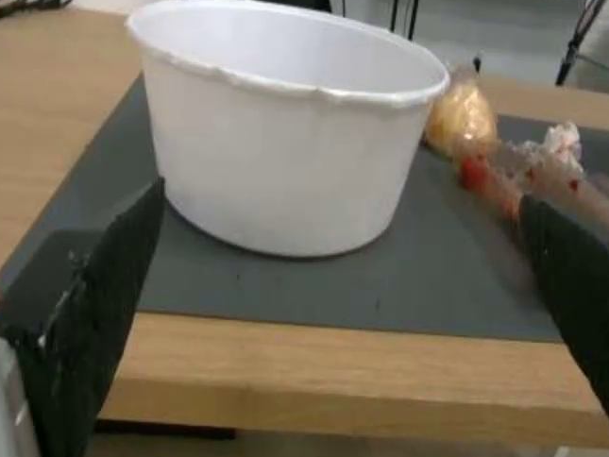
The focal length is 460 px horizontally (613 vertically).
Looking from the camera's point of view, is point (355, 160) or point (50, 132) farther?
point (50, 132)

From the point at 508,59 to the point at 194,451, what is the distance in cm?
297.5

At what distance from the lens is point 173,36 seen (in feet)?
1.247

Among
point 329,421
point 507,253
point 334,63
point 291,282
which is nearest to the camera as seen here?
point 329,421

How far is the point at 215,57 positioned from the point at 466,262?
0.844ft

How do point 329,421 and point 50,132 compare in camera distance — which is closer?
point 329,421

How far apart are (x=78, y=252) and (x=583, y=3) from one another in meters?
3.752

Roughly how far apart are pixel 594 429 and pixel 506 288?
0.085m

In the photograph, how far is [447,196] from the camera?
41.9 cm

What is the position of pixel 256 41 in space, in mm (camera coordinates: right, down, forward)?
(-46, -136, 437)

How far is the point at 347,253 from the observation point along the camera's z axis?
32.6 cm

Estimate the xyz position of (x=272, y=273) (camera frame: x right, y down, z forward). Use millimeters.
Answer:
(-21, 21, 297)

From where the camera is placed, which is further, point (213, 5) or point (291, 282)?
point (213, 5)

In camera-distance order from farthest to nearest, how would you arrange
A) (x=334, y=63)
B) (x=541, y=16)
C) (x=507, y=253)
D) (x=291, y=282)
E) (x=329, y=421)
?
(x=541, y=16) > (x=334, y=63) > (x=507, y=253) > (x=291, y=282) > (x=329, y=421)

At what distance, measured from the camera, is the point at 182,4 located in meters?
0.387

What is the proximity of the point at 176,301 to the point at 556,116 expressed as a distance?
65.9 centimetres

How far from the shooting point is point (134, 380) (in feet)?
0.747

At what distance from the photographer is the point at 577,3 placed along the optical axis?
3068 mm

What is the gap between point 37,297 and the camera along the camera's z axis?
8.3cm

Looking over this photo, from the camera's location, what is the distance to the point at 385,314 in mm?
283

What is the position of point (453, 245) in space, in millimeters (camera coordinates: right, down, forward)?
(116, 9, 355)

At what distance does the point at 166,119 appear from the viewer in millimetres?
289

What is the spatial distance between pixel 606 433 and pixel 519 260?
0.375 feet
